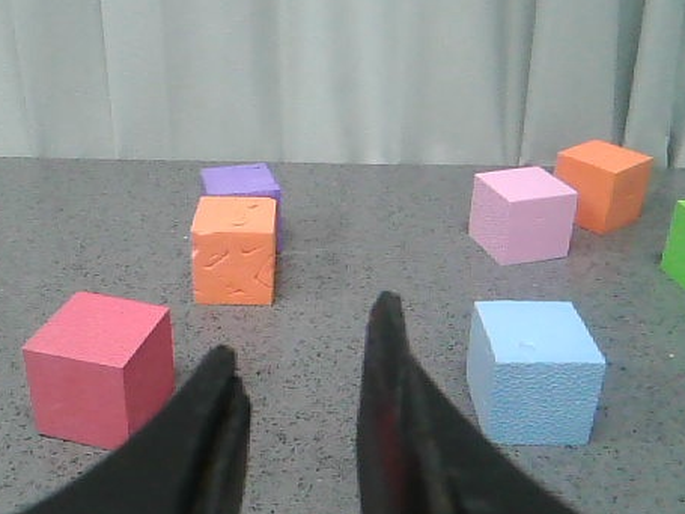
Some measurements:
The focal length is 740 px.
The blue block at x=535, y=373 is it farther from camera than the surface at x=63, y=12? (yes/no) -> No.
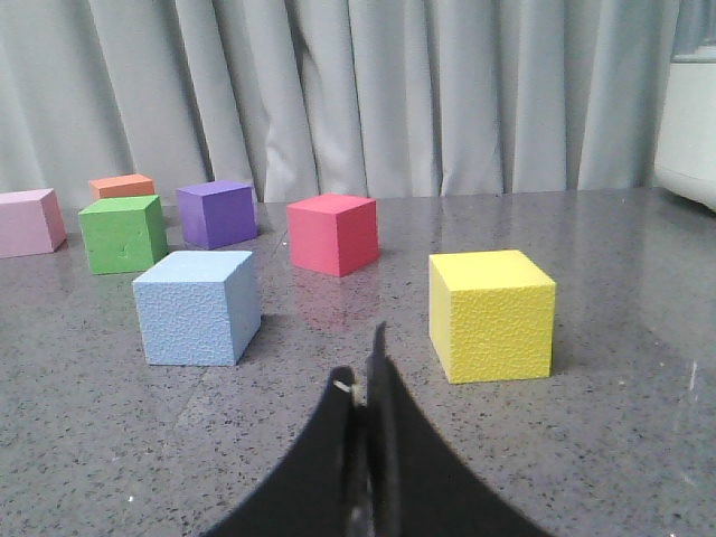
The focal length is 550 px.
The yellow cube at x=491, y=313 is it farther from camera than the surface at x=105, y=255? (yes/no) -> No.
